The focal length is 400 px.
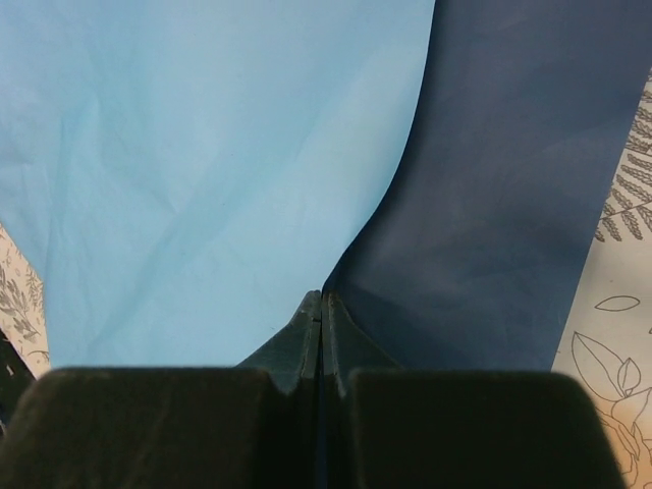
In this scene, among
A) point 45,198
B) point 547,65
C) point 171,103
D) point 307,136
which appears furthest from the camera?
point 45,198

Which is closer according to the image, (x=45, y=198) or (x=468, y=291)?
(x=468, y=291)

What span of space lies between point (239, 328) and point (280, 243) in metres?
0.05

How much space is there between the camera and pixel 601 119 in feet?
0.43

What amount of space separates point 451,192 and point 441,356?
0.213ft

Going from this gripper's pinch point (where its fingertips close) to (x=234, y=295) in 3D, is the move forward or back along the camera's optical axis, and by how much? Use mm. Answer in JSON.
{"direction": "forward", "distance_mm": 58}

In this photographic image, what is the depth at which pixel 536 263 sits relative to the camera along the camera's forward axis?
0.14 m

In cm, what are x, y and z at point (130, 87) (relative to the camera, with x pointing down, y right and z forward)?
(-9.5, -11.4, 23.2)

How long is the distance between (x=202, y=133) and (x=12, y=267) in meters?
0.24

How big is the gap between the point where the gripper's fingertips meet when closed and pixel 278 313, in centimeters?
5.1

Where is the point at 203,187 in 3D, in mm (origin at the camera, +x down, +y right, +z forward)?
(-32, -65, 212)

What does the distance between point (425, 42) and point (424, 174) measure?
0.164ft

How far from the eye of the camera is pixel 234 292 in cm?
20.7

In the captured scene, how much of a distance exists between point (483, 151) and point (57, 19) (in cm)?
27.6

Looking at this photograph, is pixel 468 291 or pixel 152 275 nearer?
pixel 468 291

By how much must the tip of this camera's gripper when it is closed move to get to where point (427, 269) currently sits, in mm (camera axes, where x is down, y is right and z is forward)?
(-11, 41, 9)

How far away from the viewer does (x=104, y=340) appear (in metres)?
0.26

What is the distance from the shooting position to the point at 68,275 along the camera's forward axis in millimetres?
275

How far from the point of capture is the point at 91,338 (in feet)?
0.88

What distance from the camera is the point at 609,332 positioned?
136 mm

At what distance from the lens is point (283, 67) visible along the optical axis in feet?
0.60

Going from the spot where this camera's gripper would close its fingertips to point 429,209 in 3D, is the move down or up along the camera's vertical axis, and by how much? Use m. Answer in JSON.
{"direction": "up", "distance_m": 0.035}

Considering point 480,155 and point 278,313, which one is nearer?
point 480,155

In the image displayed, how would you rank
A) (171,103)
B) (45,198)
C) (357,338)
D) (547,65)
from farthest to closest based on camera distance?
(45,198) > (171,103) > (547,65) > (357,338)

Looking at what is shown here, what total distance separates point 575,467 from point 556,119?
139 millimetres

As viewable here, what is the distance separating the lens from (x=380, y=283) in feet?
0.55

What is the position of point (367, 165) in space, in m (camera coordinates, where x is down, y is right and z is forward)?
(-0.035, 0.017, 0.167)
